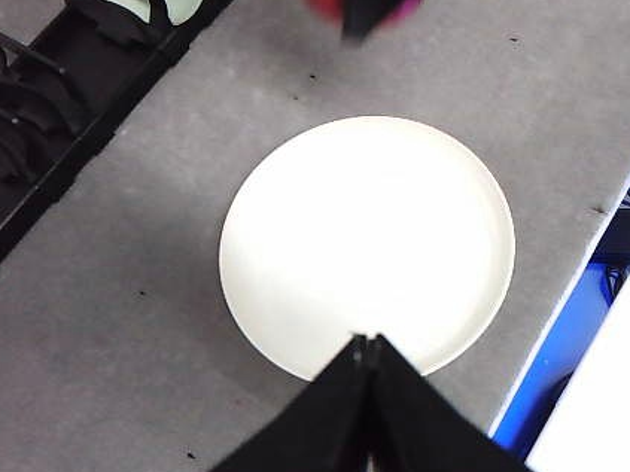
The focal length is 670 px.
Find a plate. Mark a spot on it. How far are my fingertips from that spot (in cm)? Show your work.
Where the fingertips would meet: pixel (373, 382), depth ≈ 12.3 cm
Plate: pixel (368, 227), depth ≈ 48.1 cm
Forward = object depth - fingertip depth = 48.1 - 12.3 = 35.8 cm
Right of the fingertips ≈ -0.1 cm
Down from the fingertips ≈ -2.4 cm
Total distance = sqrt(forward^2 + right^2 + down^2) = sqrt(35.8^2 + (-0.1)^2 + (-2.4)^2) = 35.9 cm
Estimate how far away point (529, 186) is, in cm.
48.7
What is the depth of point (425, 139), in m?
0.493
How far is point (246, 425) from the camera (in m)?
0.440
